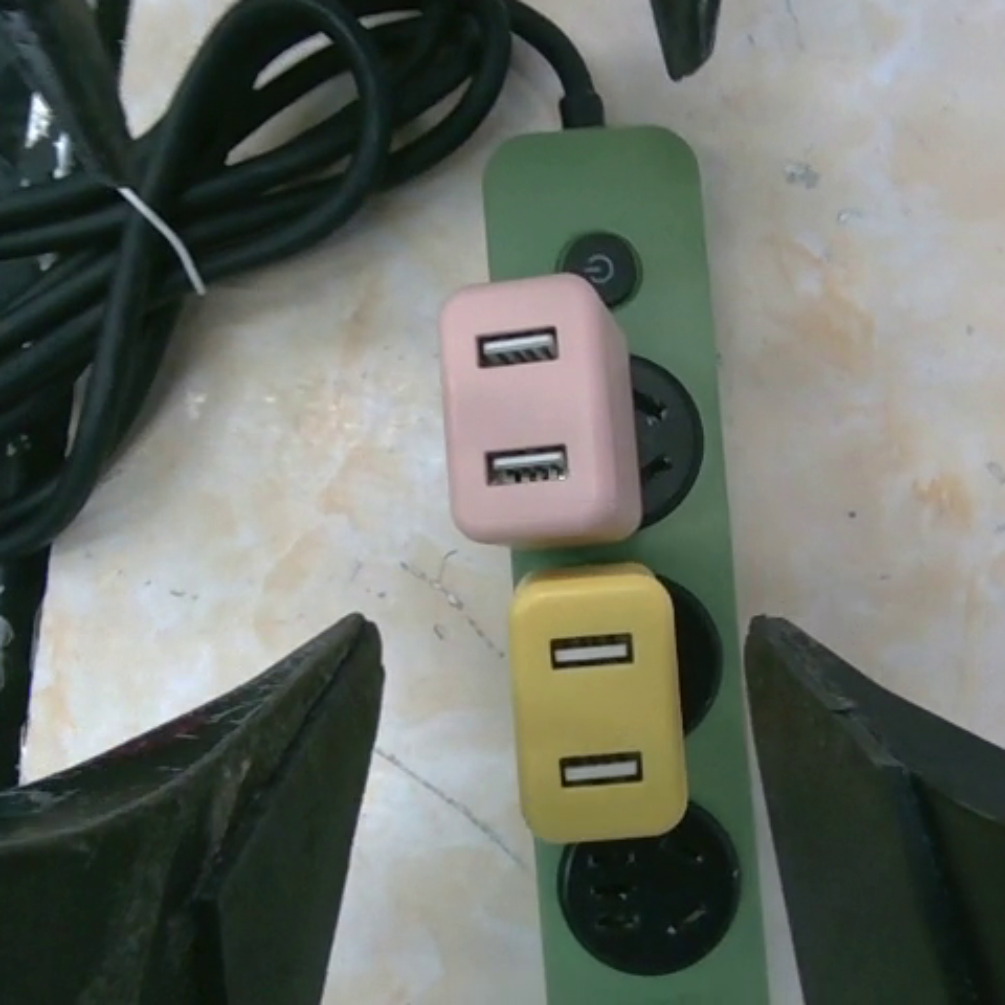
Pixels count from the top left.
[request] Does the yellow plug have a width below 0.036 m?
[reply] Yes.
[request] If the yellow plug @ (595, 650) marks the destination, how far should the green power strip @ (576, 183) travel left/right, up/down and forward/back as the camera sees it? I need it in metres.
[reply] 0.00 m to the right / 0.09 m down / 0.05 m back.
